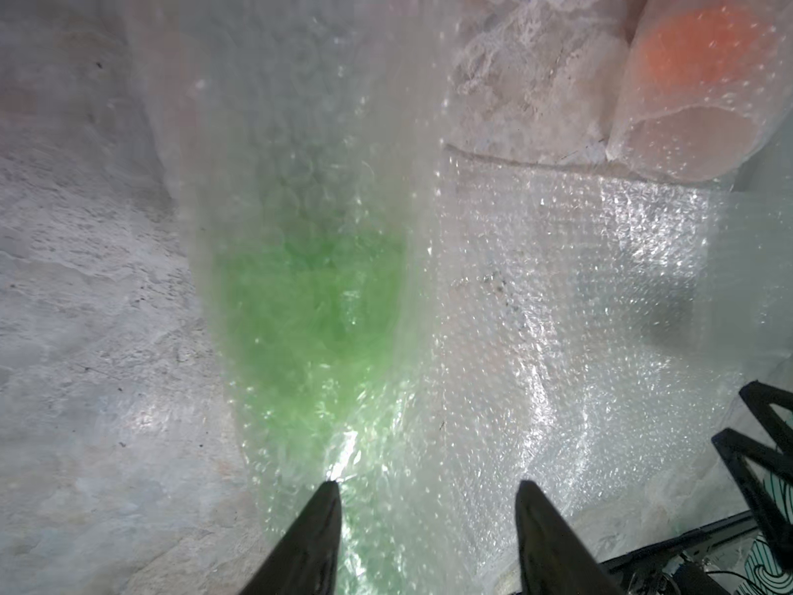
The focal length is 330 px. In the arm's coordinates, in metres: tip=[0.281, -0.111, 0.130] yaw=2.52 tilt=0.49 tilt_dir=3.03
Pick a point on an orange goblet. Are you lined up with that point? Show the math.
Orange goblet: at (694, 62)
Going straight down, the gripper lands at: (342, 347)
Gap right in the picture ~ 0.189 m
Gap up in the picture ~ 0.149 m
Picture right, in the arm's axes = (cos(yaw), sin(yaw)) = (cos(2.52), sin(2.52)) = (-0.813, 0.582)
Picture up, in the arm's axes = (-sin(yaw), cos(yaw)) = (-0.582, -0.813)
Move = gap right * picture right + gap up * picture up = 0.189 * (-0.813, 0.582) + 0.149 * (-0.582, -0.813) = (-0.240, -0.011) m
New position = tip + move = (0.281, -0.111) + (-0.240, -0.011) = (0.041, -0.122) m
Distance to move = sqrt((-0.240)**2 + (-0.011)**2) = 0.240 m
Lined up (within 0.02 m)? 0.240 >= 0.02, so no
